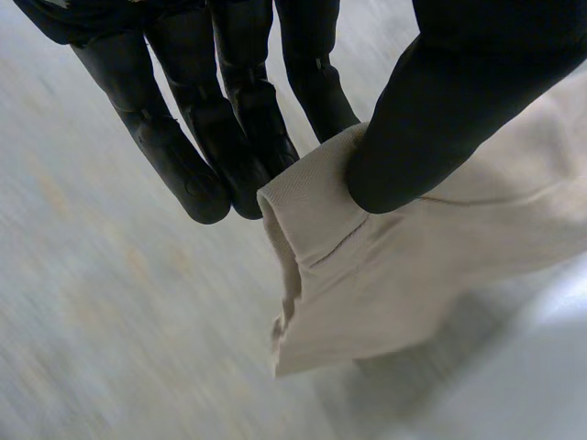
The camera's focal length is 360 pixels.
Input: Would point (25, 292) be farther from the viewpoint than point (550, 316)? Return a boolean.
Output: false
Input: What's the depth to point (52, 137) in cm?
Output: about 54.1cm
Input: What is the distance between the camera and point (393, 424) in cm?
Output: about 55.5cm
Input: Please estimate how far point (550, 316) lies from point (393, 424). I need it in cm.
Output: about 31.1cm
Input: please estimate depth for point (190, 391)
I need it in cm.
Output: about 51.5cm
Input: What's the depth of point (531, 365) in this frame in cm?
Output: about 51.0cm
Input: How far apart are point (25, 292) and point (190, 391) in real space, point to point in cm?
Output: about 27.1cm
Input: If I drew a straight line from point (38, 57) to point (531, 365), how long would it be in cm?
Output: about 87.1cm
